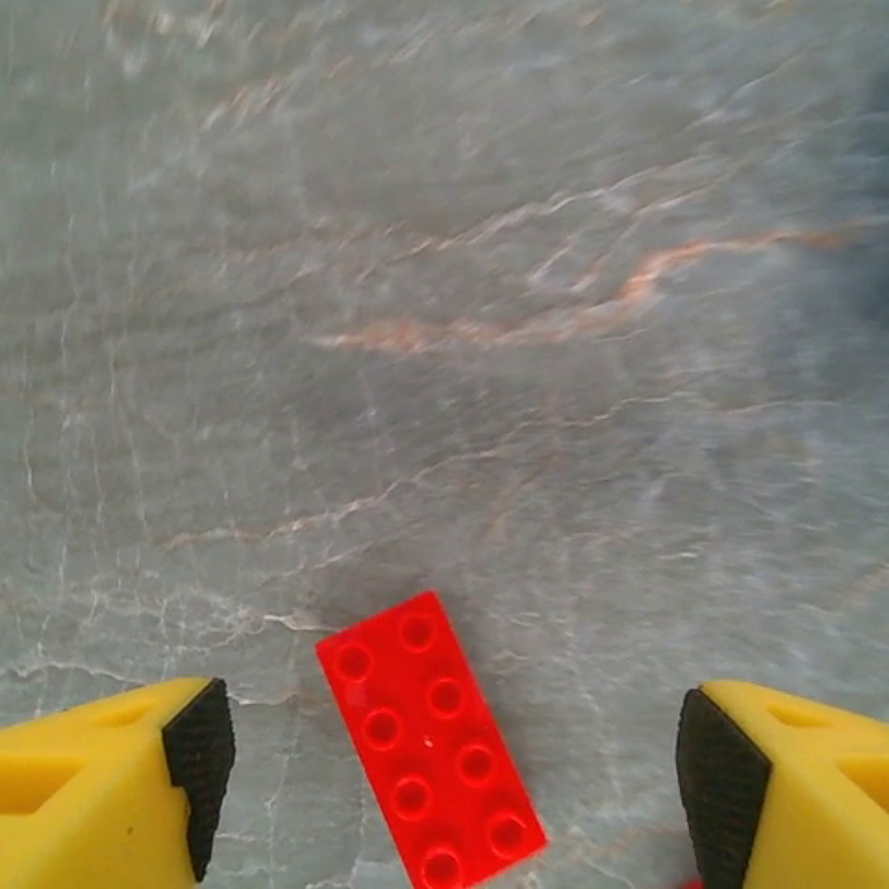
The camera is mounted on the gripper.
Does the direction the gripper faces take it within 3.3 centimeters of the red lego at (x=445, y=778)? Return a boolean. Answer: False
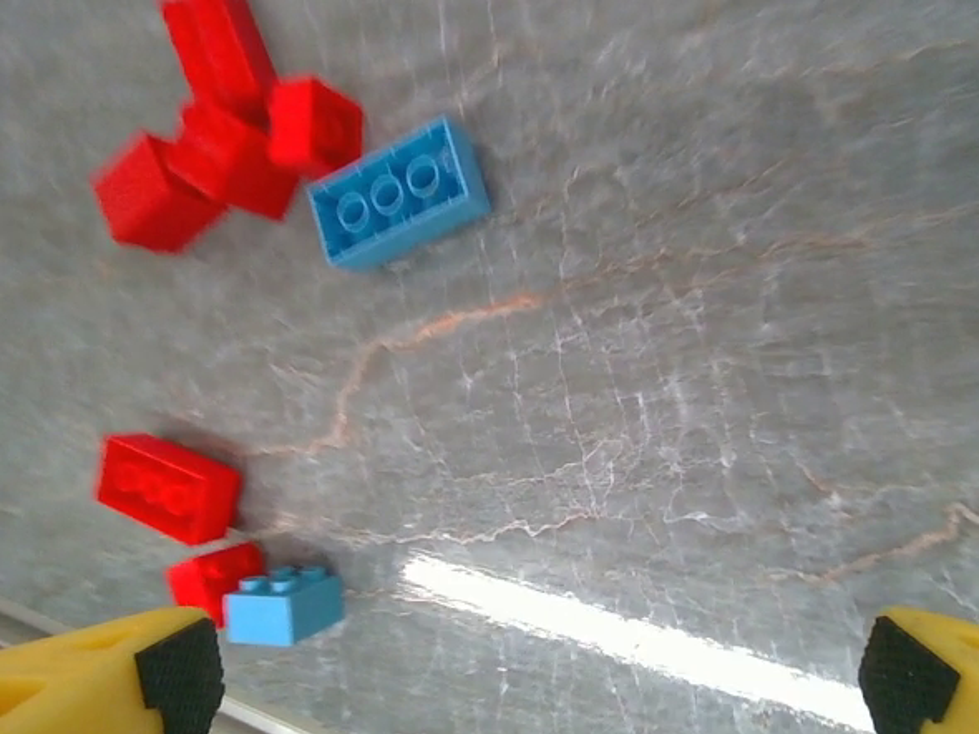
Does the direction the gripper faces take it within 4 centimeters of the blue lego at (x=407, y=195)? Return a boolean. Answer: False
